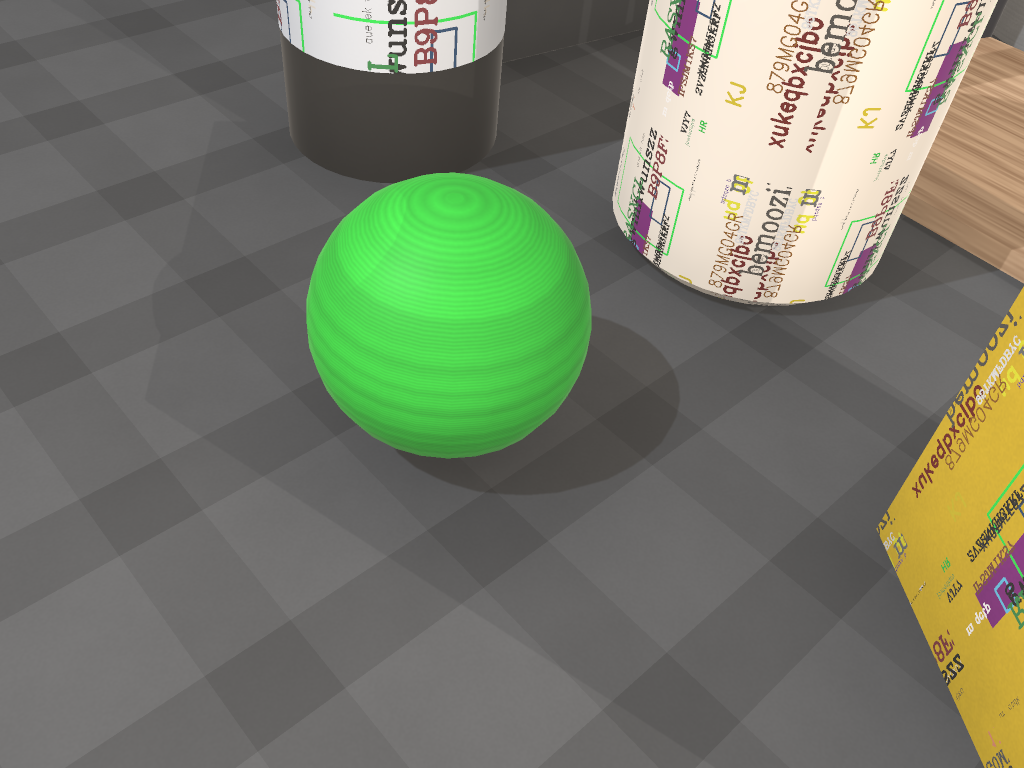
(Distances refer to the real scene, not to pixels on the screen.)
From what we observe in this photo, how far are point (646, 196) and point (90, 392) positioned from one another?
16.5 cm

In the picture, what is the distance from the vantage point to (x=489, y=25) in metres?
0.295

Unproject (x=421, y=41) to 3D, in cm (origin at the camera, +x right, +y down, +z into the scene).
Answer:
(-2.8, -10.5, 28.1)

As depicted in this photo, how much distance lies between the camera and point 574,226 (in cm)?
30.6

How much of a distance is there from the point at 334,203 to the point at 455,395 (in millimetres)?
138

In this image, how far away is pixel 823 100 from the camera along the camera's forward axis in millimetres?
230

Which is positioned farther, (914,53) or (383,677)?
(914,53)

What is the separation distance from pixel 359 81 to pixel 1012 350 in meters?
0.203

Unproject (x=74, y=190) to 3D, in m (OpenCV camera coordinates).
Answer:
(-0.141, -0.062, 0.298)

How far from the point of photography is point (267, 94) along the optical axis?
351mm

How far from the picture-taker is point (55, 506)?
0.212 metres

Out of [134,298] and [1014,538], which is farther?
[134,298]

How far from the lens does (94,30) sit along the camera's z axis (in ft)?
1.231

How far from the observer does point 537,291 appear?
192mm

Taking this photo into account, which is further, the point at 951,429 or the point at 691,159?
the point at 691,159

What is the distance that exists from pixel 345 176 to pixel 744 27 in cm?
14.6

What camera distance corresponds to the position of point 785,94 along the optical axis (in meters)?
0.231
